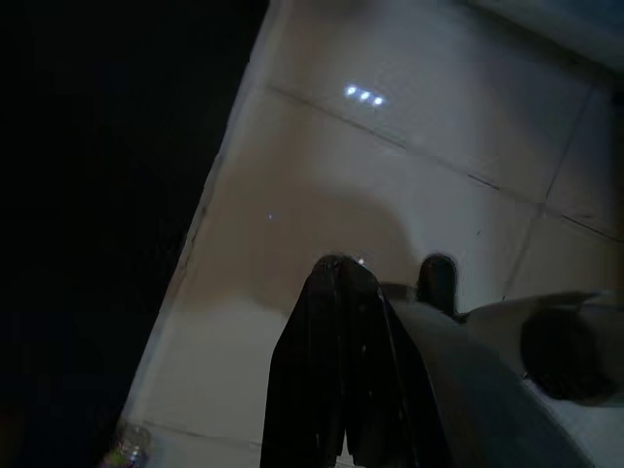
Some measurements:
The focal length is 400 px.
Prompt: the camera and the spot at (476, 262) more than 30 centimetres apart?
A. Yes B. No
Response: A.

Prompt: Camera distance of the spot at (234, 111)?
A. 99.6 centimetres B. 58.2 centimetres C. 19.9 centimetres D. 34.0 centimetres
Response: B.

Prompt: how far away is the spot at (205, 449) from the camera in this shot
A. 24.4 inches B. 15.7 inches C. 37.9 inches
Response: A.

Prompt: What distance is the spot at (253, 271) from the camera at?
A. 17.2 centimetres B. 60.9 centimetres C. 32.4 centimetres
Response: B.

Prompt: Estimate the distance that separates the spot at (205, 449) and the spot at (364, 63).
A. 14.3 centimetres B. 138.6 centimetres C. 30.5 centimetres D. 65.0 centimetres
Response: D.

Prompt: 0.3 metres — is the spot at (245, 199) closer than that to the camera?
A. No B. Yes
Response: A.

